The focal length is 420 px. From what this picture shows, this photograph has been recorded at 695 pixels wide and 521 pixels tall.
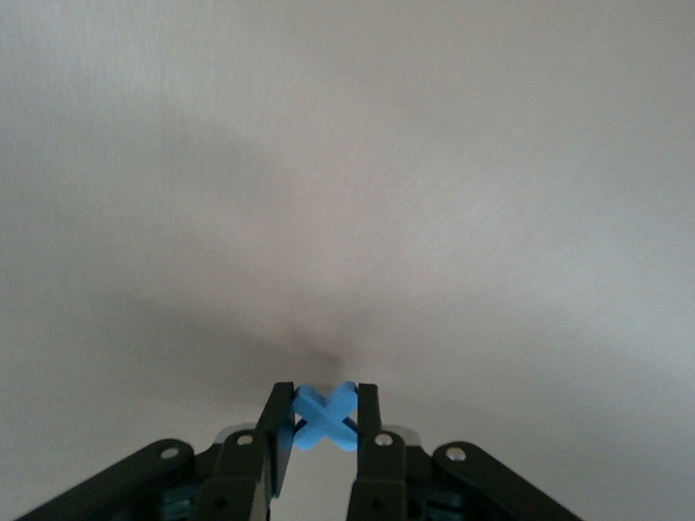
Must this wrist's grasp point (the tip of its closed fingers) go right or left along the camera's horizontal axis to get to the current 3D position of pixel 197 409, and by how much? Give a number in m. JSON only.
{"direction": "left", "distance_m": 0.053}

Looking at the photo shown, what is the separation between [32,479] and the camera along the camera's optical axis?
0.170 meters

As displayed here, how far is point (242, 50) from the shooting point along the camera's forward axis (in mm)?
154

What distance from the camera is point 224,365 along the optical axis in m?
0.171

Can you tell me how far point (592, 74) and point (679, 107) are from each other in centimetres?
4.1

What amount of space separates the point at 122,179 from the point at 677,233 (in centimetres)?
23.1

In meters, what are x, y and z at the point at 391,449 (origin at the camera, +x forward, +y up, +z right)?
(0.114, -0.050, 0.011)

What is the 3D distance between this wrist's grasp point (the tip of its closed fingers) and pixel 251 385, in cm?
3.5

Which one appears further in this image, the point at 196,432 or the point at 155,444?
the point at 196,432

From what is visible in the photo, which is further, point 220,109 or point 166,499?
point 220,109

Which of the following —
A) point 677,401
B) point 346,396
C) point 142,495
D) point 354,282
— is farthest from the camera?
point 677,401

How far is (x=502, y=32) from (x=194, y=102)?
0.395 feet

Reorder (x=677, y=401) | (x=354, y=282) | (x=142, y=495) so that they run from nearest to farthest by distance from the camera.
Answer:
(x=142, y=495)
(x=354, y=282)
(x=677, y=401)

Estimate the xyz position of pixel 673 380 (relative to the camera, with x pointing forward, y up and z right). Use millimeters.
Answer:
(195, -54, 151)

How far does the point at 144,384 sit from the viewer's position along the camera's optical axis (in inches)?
6.66

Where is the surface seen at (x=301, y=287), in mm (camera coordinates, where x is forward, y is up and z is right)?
(169, -9, -20)

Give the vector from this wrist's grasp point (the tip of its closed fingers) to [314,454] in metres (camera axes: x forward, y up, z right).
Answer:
(0.017, -0.020, -0.006)

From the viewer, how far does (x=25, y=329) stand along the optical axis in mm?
161

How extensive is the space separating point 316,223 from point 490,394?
10.7 centimetres

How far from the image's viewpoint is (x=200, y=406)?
0.173m

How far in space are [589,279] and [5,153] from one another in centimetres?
23.5

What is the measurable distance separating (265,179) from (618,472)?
0.212 meters

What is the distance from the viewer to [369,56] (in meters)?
0.159

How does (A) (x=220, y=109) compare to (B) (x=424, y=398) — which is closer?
(A) (x=220, y=109)

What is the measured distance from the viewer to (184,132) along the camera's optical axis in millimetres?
156

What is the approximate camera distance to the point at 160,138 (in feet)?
0.510

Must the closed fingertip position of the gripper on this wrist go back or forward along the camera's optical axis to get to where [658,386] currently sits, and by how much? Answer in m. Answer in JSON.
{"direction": "forward", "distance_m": 0.030}
